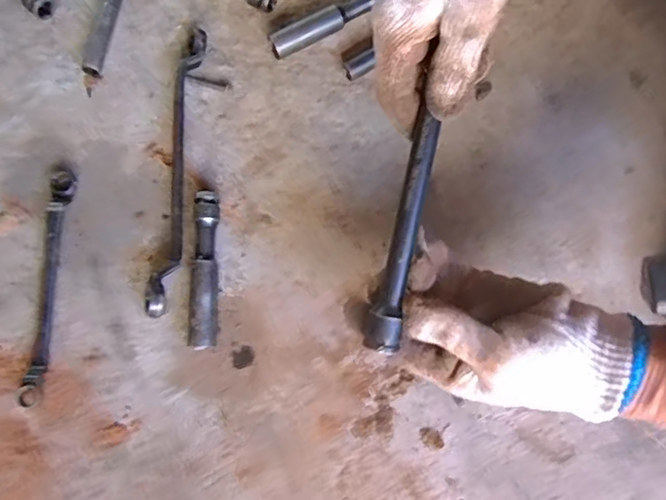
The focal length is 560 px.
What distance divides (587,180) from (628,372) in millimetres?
217

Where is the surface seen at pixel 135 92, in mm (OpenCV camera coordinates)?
(-186, -149, 519)

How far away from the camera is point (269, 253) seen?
0.48m

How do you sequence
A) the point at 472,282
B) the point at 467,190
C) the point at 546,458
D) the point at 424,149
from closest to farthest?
1. the point at 424,149
2. the point at 472,282
3. the point at 546,458
4. the point at 467,190

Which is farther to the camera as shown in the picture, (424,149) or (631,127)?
(631,127)

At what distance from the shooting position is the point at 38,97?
20.08 inches

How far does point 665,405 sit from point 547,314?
0.08m

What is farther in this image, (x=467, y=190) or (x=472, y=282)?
(x=467, y=190)

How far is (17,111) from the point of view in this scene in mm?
505

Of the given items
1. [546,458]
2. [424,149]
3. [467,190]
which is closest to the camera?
[424,149]

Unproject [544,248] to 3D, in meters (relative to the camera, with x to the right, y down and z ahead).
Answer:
(0.184, -0.002, 0.499)

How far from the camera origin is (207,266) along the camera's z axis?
1.493ft

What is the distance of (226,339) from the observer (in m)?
0.47

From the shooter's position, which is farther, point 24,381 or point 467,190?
point 467,190

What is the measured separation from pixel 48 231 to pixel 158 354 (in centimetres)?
14.2

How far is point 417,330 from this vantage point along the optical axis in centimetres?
38.0

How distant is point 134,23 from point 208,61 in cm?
8.7

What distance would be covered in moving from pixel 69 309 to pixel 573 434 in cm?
42.7

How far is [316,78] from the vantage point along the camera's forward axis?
0.53 meters

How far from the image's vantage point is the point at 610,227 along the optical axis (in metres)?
0.51

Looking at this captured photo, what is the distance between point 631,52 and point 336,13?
280 millimetres

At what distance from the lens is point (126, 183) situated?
49.5 centimetres

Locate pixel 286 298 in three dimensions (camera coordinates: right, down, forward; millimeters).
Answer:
(-40, 41, 475)
